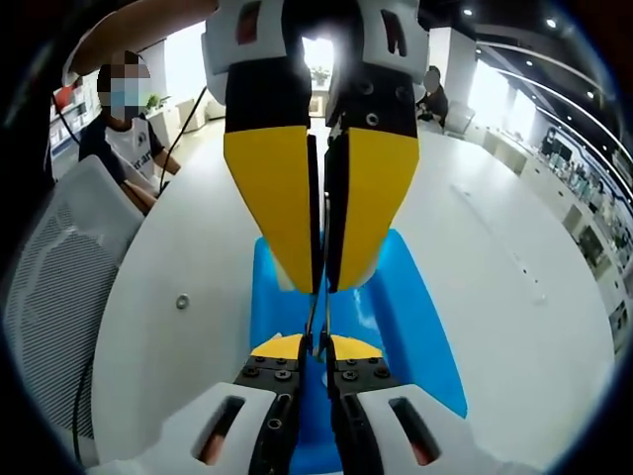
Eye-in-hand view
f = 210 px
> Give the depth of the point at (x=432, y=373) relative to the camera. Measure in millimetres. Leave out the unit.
106
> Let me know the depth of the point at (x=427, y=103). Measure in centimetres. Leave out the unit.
151.7
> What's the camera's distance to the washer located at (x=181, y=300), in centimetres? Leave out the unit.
16.9
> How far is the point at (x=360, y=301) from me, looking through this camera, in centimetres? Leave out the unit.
18.1
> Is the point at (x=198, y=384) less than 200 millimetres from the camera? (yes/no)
yes
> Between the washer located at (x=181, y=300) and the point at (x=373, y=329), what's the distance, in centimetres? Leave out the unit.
18.3
